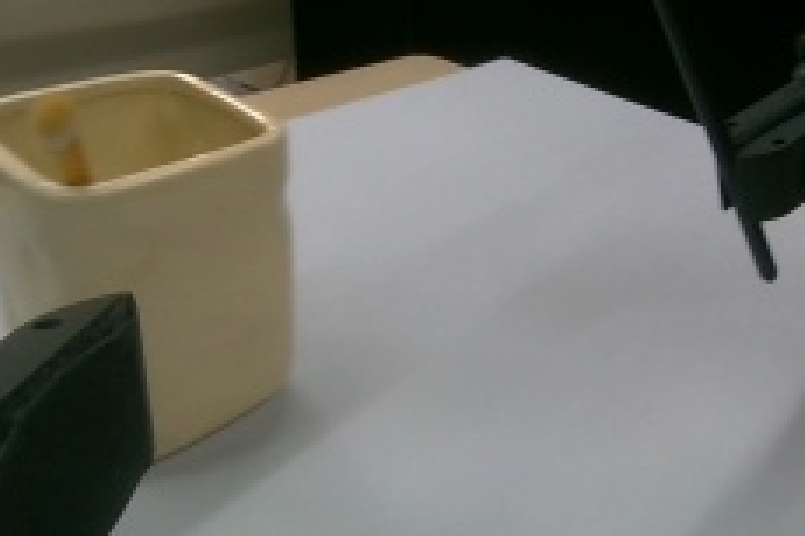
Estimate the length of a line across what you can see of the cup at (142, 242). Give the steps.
True span ≈ 13.2 cm
Edge pixels: (107, 78), (186, 444)
Span in the image = √((186 - 107)² + (444 - 78)²) = 374 px
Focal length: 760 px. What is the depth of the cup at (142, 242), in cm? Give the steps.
Distance = focal length × true span / span in the image = 760 × 13.2 / 374 = 26.8 cm
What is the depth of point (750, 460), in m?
0.287
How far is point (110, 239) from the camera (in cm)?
20.7
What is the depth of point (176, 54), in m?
1.678
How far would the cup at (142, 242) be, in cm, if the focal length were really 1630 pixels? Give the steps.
Distance = focal length × true span / span in the image = 1630 × 13.2 / 374 = 57.5 cm
